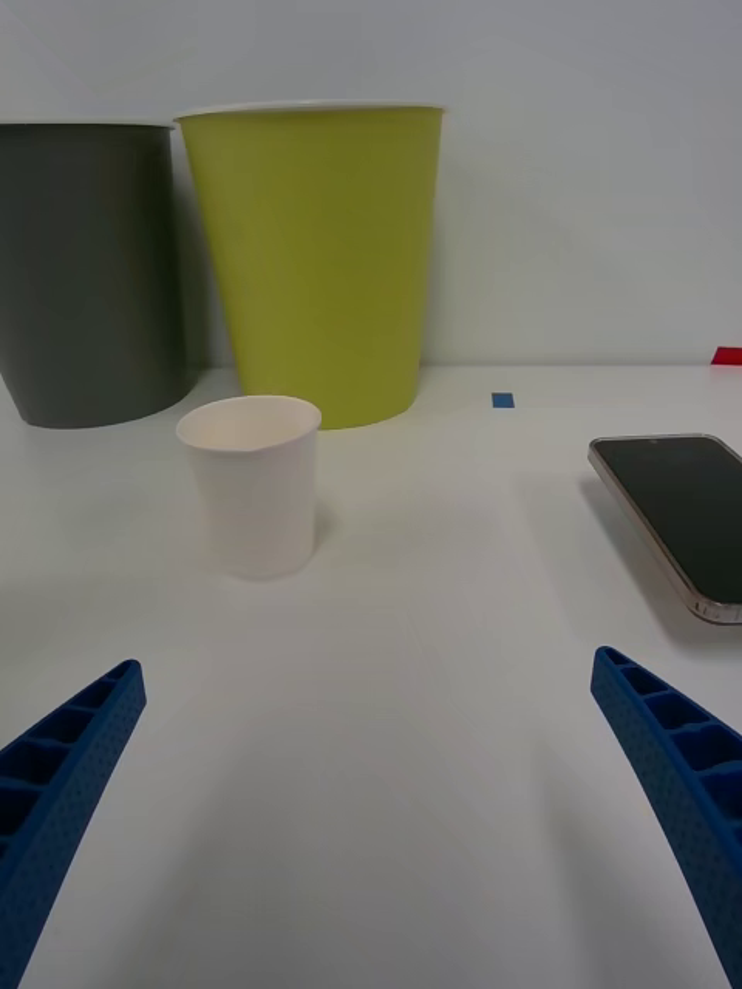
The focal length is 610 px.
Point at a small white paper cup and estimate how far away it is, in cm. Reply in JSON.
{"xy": [252, 487], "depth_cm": 28.7}
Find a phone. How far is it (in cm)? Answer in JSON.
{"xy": [679, 510], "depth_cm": 30.1}
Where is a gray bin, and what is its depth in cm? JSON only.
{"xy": [85, 278], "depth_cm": 46.4}
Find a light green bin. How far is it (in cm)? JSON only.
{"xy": [316, 248], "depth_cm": 42.6}
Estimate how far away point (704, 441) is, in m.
0.369
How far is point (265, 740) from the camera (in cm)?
23.5
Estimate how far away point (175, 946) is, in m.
0.173
